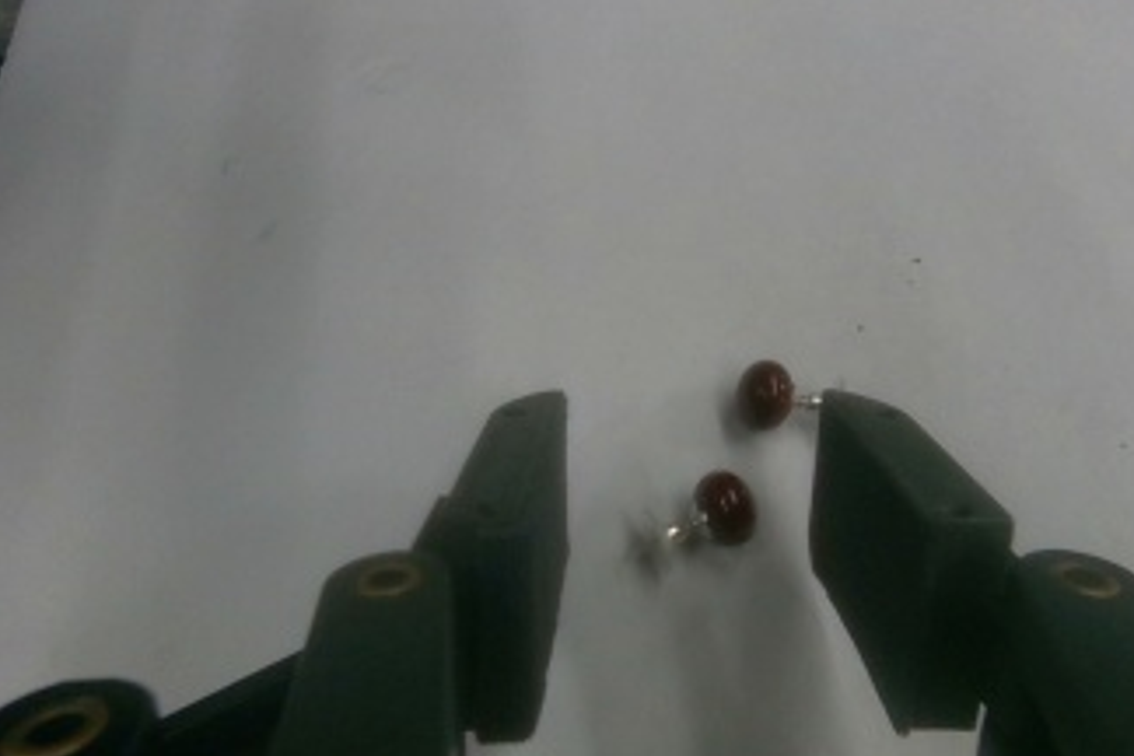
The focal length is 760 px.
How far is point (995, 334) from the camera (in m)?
0.140
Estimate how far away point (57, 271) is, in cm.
13.3
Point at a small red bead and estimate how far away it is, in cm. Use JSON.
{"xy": [722, 495], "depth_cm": 11.4}
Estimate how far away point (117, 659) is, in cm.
10.3
